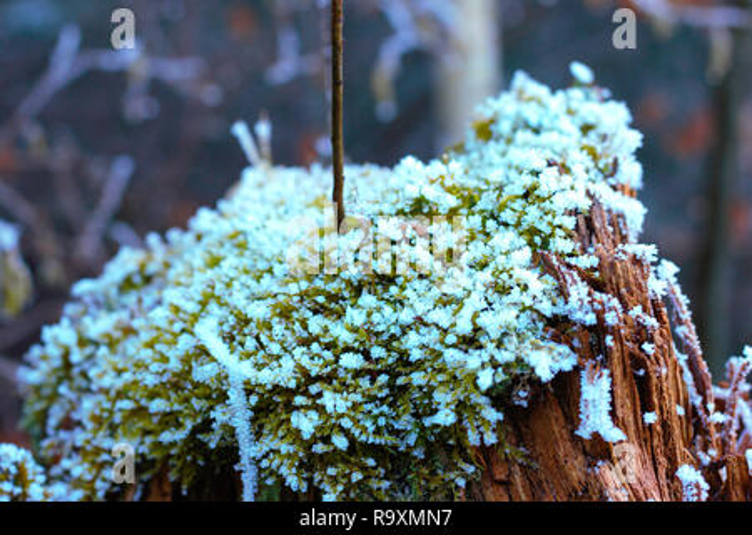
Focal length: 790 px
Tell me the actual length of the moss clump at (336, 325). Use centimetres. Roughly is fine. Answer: 23 cm end to end.
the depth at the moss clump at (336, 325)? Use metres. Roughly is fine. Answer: Somewhere near 0.27 m.
